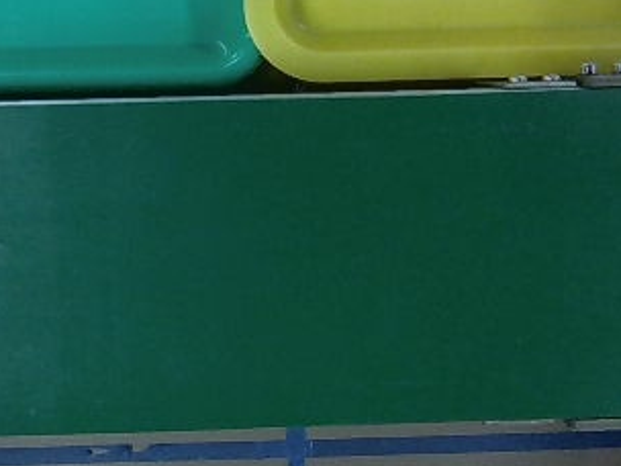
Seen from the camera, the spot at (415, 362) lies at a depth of 43.4 centimeters.
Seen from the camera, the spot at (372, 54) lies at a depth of 44.7 centimeters.
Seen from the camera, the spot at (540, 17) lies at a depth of 48.0 centimeters.
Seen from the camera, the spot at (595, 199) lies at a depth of 42.9 centimeters.
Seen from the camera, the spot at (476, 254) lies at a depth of 42.8 centimeters.
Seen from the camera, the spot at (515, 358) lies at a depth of 43.9 centimeters.
